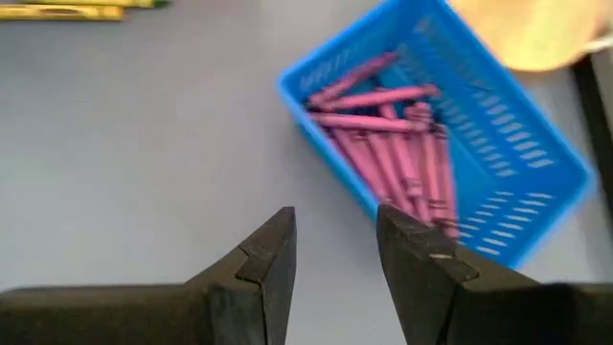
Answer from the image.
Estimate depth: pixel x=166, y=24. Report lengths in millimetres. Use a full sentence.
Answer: The z-distance from the camera to pixel x=166, y=24 is 210 millimeters.
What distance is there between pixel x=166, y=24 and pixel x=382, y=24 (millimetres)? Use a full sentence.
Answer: In the real scene, pixel x=166, y=24 and pixel x=382, y=24 are separated by 144 millimeters, point to point.
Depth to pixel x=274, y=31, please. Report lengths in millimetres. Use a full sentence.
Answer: The distance between the lens and pixel x=274, y=31 is 221 millimeters.
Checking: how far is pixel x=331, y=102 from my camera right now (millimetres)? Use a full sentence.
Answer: In this image, the depth of pixel x=331, y=102 is roughly 197 millimeters.
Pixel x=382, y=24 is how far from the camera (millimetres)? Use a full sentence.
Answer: In camera coordinates, pixel x=382, y=24 has a depth of 182 millimeters.
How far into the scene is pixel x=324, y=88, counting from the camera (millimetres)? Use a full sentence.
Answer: Measured from the camera, pixel x=324, y=88 is 192 millimeters away.
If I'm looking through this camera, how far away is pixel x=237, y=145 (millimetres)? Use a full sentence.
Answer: Measured from the camera, pixel x=237, y=145 is 204 millimeters away.
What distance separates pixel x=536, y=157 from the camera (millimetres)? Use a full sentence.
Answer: The image puts pixel x=536, y=157 at a depth of 187 millimeters.
